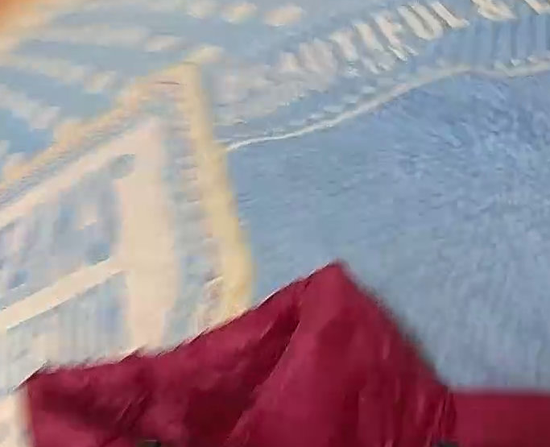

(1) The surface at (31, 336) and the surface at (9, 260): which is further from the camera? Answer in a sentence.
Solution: From the camera's viewpoint, the farther of the surface at (31, 336) and the surface at (9, 260) is the surface at (9, 260).
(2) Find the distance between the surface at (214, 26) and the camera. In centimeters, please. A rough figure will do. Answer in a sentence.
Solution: The z-distance from the camera to the surface at (214, 26) is 41cm.
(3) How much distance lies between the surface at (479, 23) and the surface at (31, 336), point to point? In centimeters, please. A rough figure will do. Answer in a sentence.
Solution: In the real scene, the surface at (479, 23) and the surface at (31, 336) are separated by 36cm, point to point.
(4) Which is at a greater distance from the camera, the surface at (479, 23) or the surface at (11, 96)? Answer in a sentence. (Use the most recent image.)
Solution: Comparing the surface at (479, 23) with the surface at (11, 96), the object at greater depth is the surface at (11, 96).
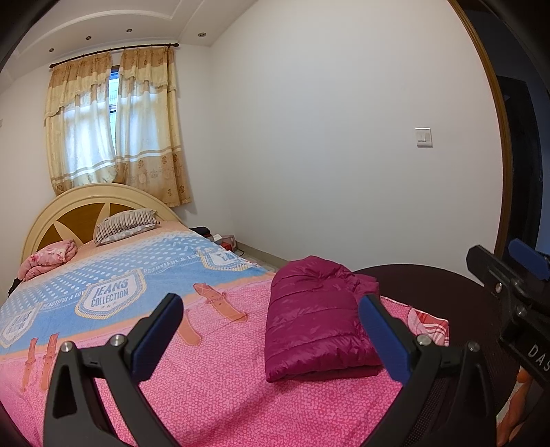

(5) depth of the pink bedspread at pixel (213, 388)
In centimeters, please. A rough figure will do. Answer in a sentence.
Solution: The pink bedspread at pixel (213, 388) appears at a camera distance of 30cm.
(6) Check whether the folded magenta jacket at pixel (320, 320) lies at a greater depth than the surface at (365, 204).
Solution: nope
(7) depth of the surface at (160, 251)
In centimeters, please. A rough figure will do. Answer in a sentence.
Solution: From where the picture was taken, the surface at (160, 251) is about 101cm away.
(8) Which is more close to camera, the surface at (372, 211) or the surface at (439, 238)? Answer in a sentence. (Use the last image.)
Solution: Of the surface at (372, 211) and the surface at (439, 238), nearest the camera position is the surface at (439, 238).
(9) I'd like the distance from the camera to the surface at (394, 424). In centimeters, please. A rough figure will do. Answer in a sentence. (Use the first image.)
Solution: The camera sees the surface at (394, 424) at a depth of 15cm.
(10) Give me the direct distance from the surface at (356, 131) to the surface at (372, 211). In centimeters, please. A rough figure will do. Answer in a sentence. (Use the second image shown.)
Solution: The direct distance between the surface at (356, 131) and the surface at (372, 211) works out to 51cm.
